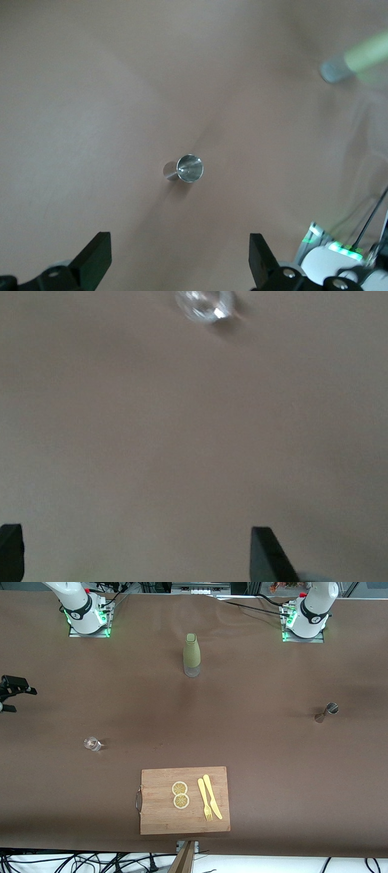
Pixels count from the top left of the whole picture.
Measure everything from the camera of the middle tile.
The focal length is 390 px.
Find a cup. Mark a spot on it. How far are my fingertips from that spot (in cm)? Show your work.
Where the fingertips would meet: at (140, 535), depth ≈ 16.4 cm
Cup: at (204, 297), depth ≈ 45.8 cm
Ahead = object depth − fingertip depth = 45.8 − 16.4 = 29.4 cm
Right of the fingertips ≈ 5.6 cm
Down from the fingertips ≈ -17.3 cm
Straight-line distance = √(ahead² + right² + down²) = √(29.4² + 5.6² + (-17.3)²) = 34.6 cm
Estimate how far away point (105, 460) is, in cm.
55.6
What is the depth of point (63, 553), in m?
0.622
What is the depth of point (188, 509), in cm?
52.4
